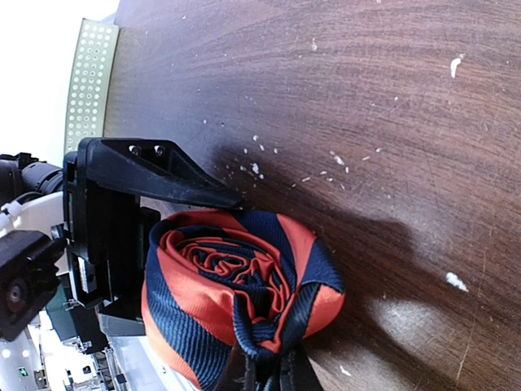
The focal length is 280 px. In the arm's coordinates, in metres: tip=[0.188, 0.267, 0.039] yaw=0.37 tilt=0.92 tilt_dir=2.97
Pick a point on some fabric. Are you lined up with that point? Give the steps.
Fabric: at (248, 278)
Going straight down, the gripper lands at: (269, 341)
Error right in the picture ≈ -0.003 m
Error up in the picture ≈ 0.026 m
Picture right, in the arm's axes = (cos(yaw), sin(yaw)) = (cos(0.37), sin(0.37)) = (0.932, 0.362)
Picture up, in the arm's axes = (-sin(yaw), cos(yaw)) = (-0.362, 0.932)
Move = error right × picture right + error up × picture up = -0.003 × (0.932, 0.362) + 0.026 × (-0.362, 0.932) = (-0.012, 0.023) m
New position = tip + move = (0.188, 0.267) + (-0.012, 0.023) = (0.176, 0.290) m
Distance to move = √((-0.012)² + 0.023²) = 0.026 m
Lined up (within 0.02 m)? 0.026 ≥ 0.02, so no
